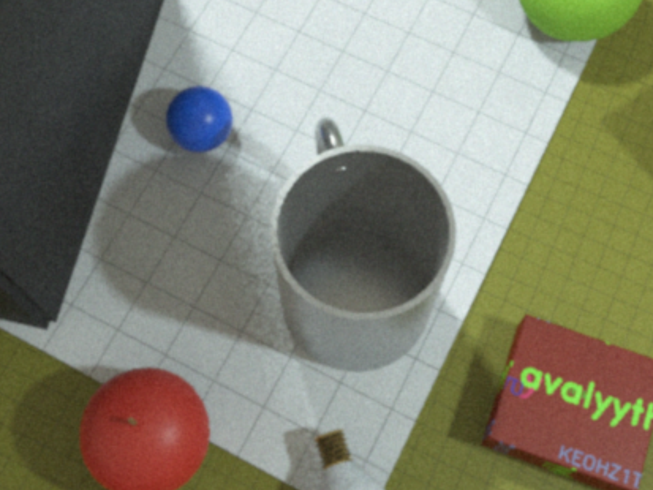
camera depth of pixel (293, 313) (centimetres) = 48.6
the box located at (576, 407) distance from lens (centimetres) = 51.0
measured depth of the ball located at (198, 119) (centimetres) = 55.0
nearest to cam (pixel (154, 18)|pixel (628, 381)) = pixel (628, 381)
pixel (188, 474) to the box located at (576, 407) straight line (centimetres) = 20.2
